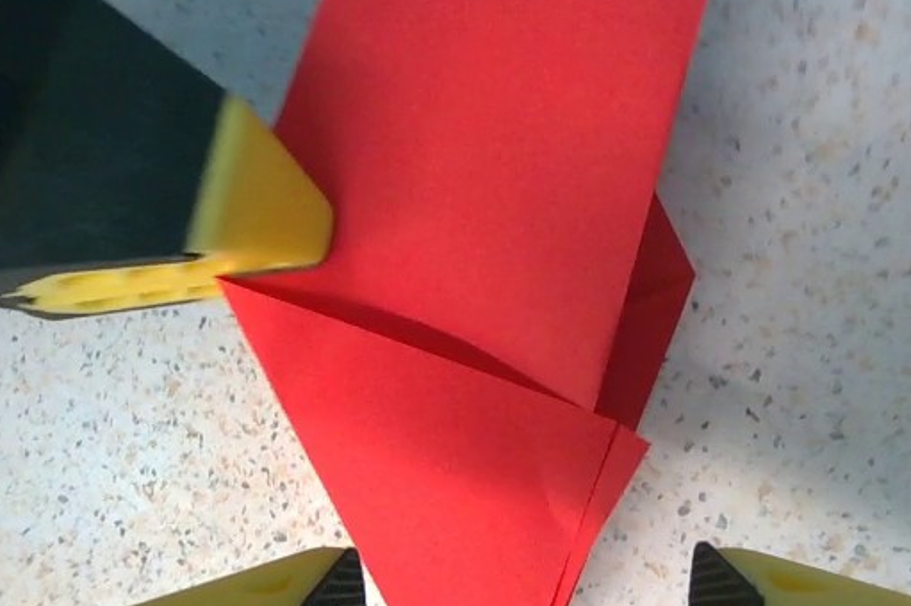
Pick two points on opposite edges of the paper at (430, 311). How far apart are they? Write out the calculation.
Physical size ~ 9.8 cm
Endpoints: (293, 273), (655, 374)
Size in the image = sqrt((655 - 293)**2 + (374 - 273)**2) = 376 px
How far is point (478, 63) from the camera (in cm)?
17.3
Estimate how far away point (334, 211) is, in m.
0.173
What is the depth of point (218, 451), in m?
0.228
